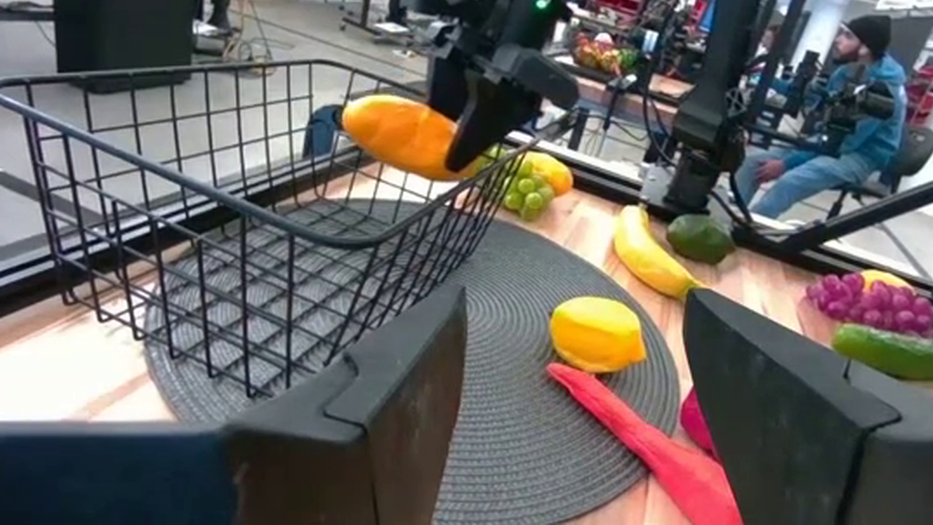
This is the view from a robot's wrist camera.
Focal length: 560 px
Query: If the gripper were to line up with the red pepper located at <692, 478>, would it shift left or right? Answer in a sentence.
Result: From the hand's current position, the red pepper located at <692, 478> is to the right.
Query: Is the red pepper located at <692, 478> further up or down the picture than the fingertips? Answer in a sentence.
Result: The red pepper located at <692, 478> is further down in the picture.
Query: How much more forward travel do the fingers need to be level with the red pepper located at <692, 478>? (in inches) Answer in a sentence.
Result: Projected onto the approach axis, the distance from the fingertips to the red pepper located at <692, 478> comes to 5.9 in.
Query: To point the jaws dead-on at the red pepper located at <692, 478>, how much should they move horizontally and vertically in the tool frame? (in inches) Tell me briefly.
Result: It's 3.1 in right and 7.6 in down.
